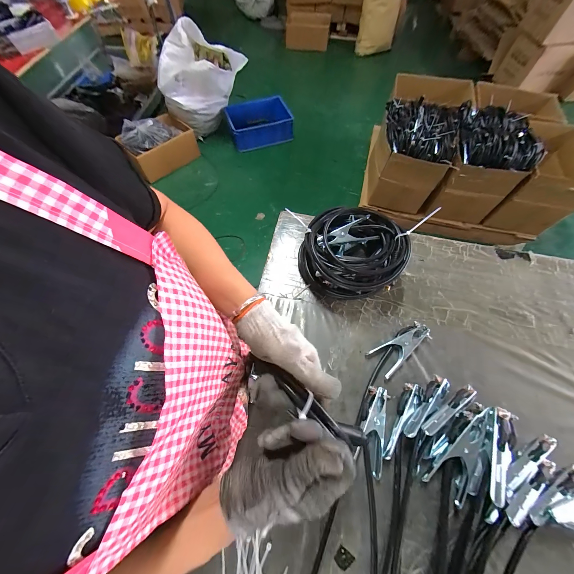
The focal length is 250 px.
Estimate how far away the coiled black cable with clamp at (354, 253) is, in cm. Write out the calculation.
Opposite edges: (298, 252), (411, 252)
Real span ≈ 24.7 cm
Span in the image = 411 − 298 = 113 px
Depth = focal length × real span / span in the image = 250 × 24.7 / 113 = 54.6 cm
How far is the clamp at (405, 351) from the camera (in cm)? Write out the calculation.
Opposite edges: (429, 330), (384, 376)
Real span ≈ 12.8 cm
Span in the image = √((429 − 384)² + (376 − 330)²) = 64 px
Depth = focal length × real span / span in the image = 250 × 12.8 / 64 = 50.0 cm
